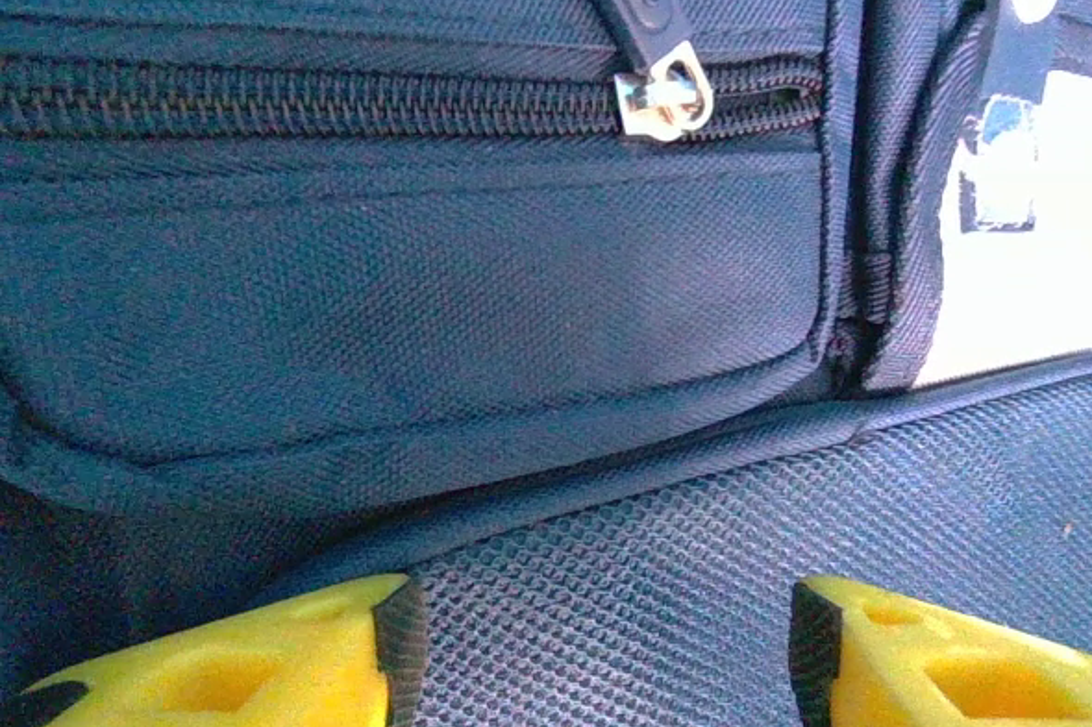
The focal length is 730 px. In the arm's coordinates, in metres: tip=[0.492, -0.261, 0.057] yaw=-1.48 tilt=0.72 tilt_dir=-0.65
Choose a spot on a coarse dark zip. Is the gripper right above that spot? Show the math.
Coarse dark zip: at (50, 98)
Spot straight below the gripper: (561, 595)
Error right in the image ≈ -0.061 m
Error up in the image ≈ 0.059 m
Image right, in the arm's axes = (cos(yaw), sin(yaw)) = (cos(-1.48), sin(-1.48)) = (0.091, -0.996)
Image up, in the arm's axes = (-sin(yaw), cos(yaw)) = (0.996, 0.091)
Move = error right × image right + error up × image up = -0.061 × (0.091, -0.996) + 0.059 × (0.996, 0.091) = (0.053, 0.066) m
Goal = tip + move = (0.492, -0.261) + (0.053, 0.066) = (0.545, -0.195) m
Distance to move = √(0.053² + 0.066²) = 0.085 m
Lined up (within 0.02 m)? 0.085 ≥ 0.02, so no
